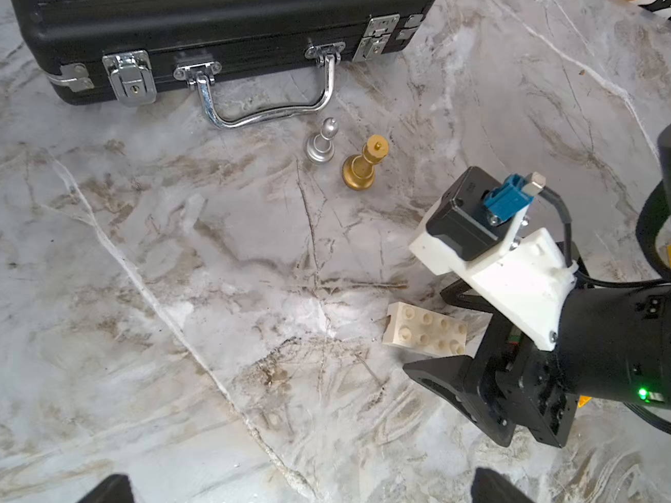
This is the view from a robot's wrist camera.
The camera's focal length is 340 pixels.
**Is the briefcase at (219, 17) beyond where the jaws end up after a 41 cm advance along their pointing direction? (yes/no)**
no

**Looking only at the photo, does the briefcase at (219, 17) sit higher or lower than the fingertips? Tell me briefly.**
The briefcase at (219, 17) is higher in the photo.

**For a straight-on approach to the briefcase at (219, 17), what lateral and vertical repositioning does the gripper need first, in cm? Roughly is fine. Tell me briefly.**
It needs 5 cm to the left and 14 cm up.

